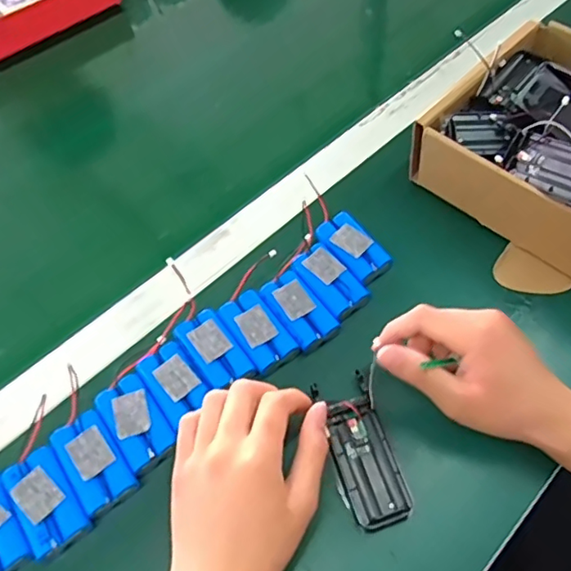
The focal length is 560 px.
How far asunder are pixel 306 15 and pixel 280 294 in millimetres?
1054

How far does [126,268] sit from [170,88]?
57.5cm

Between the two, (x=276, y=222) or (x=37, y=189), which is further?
(x=37, y=189)

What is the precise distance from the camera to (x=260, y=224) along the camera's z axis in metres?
0.49

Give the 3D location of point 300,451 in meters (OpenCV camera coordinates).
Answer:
(0.010, 0.104, 0.352)

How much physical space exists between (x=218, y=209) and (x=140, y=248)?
0.27 meters

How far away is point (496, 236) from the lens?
49.0 centimetres

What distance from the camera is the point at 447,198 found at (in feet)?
1.66

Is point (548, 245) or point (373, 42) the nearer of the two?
point (548, 245)

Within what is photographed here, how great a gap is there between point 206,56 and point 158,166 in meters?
0.37

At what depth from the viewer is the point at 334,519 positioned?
377 millimetres

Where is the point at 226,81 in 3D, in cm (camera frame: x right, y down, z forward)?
(-15.5, -54.1, 149.8)

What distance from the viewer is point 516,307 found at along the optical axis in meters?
0.45

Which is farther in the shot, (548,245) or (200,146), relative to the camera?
(200,146)

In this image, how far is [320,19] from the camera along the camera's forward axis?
4.251 ft

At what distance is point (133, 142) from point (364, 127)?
1.16 metres

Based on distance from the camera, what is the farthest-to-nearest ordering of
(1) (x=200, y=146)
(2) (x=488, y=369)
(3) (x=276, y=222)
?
1. (1) (x=200, y=146)
2. (3) (x=276, y=222)
3. (2) (x=488, y=369)

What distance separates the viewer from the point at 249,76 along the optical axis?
1.47 m

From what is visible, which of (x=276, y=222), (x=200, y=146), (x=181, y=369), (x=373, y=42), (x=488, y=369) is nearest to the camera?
(x=488, y=369)

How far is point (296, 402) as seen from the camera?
1.191ft

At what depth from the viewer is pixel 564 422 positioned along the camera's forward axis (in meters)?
0.35

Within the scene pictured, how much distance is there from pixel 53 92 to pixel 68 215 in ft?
1.25

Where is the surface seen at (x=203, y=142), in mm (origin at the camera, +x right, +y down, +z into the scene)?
(-234, -411, 1635)
